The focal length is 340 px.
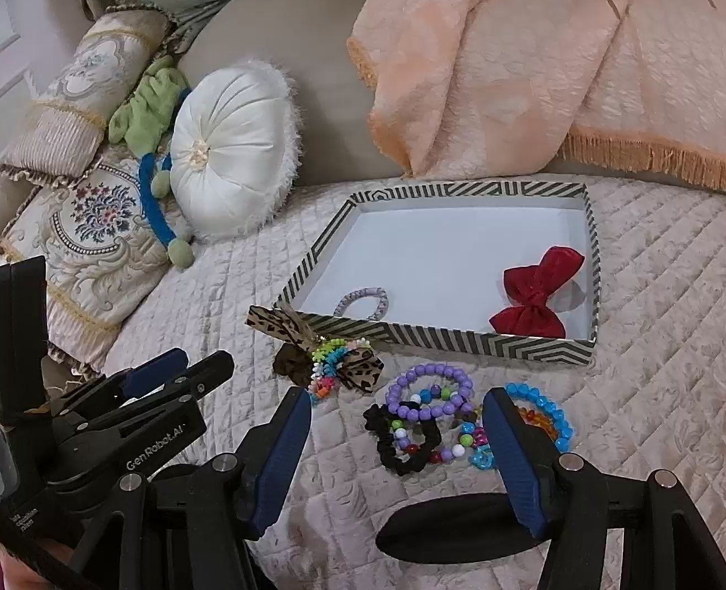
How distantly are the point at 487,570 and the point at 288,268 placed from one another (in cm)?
44.8

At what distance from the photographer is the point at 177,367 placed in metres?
0.22

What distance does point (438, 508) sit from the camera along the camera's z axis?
0.17 metres

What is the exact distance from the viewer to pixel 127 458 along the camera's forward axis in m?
0.10

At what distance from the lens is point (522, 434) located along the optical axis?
0.08 m

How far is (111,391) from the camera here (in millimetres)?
171

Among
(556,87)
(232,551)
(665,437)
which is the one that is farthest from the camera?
(556,87)

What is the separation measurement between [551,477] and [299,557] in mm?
243

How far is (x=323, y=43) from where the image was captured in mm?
500

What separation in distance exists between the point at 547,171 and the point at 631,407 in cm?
35.9

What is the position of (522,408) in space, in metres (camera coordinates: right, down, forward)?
(0.118, 0.085, 0.227)

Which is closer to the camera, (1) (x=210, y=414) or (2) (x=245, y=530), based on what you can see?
(2) (x=245, y=530)

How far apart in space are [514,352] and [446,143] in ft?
1.20

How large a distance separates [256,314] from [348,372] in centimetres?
10.1

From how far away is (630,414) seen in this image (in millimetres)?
186

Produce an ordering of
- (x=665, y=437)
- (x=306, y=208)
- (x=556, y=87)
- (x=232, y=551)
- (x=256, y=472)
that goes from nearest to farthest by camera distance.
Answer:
(x=232, y=551), (x=256, y=472), (x=665, y=437), (x=556, y=87), (x=306, y=208)

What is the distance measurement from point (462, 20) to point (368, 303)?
0.42m

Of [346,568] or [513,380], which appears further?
[513,380]

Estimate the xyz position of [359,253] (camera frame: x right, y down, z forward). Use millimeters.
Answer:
(-5, -53, 445)

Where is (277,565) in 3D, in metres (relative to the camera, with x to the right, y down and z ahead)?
(-0.076, 0.221, 0.212)

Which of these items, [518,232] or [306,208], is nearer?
[518,232]

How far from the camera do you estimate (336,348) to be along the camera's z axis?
31.6 cm

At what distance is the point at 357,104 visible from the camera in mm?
554
